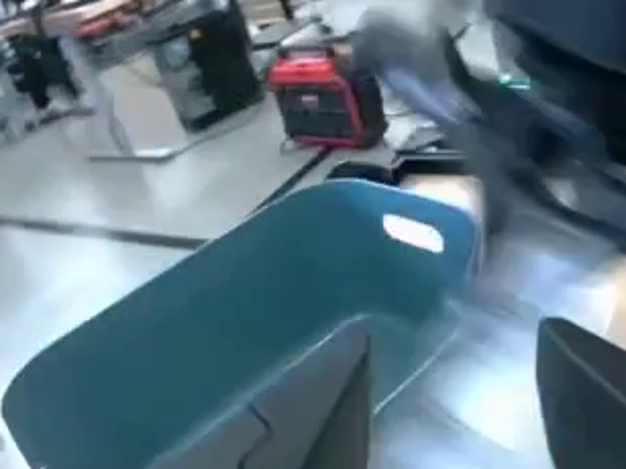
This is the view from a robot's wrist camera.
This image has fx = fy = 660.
<question>Along the viewing direction, how far away is pixel x=29, y=209? Use a full sentence.</question>
<answer>Pixel x=29, y=209 lies at roughly 3.46 meters from the camera.</answer>
<question>Can you tell how far pixel x=129, y=233 is from the camera? Use a full sentence.</question>
<answer>In camera coordinates, pixel x=129, y=233 has a depth of 2.84 meters.</answer>
<question>In the actual world, pixel x=29, y=209 is how far from pixel x=125, y=249? Use a full sentence.</question>
<answer>The direct distance between pixel x=29, y=209 and pixel x=125, y=249 works out to 0.99 meters.</answer>
<question>How much distance separates the camera from pixel x=60, y=19? Use a full sentence.</question>
<answer>The range from the camera to pixel x=60, y=19 is 3.18 meters.</answer>
<question>As seen in the photo, which lies farther from the camera: pixel x=494, y=443 or pixel x=125, y=249? Use a full sentence.</question>
<answer>Depth comparison of pixel x=494, y=443 and pixel x=125, y=249: the farther is pixel x=125, y=249.</answer>
<question>Straight-line distance, pixel x=47, y=257 to pixel x=129, y=233? Use a full sentence.</question>
<answer>Measured in 3D, the distance from pixel x=47, y=257 to pixel x=129, y=233 is 0.37 meters.</answer>
<question>Which of the two, pixel x=335, y=315 or pixel x=47, y=257, is further from the camera? Use a full sentence.</question>
<answer>Between pixel x=335, y=315 and pixel x=47, y=257, the object deeper in the scene is pixel x=47, y=257.</answer>
<question>How far is pixel x=494, y=443 away from pixel x=60, y=19? Use a full sentence.</question>
<answer>In the real scene, pixel x=494, y=443 and pixel x=60, y=19 are separated by 3.26 meters, point to point.</answer>
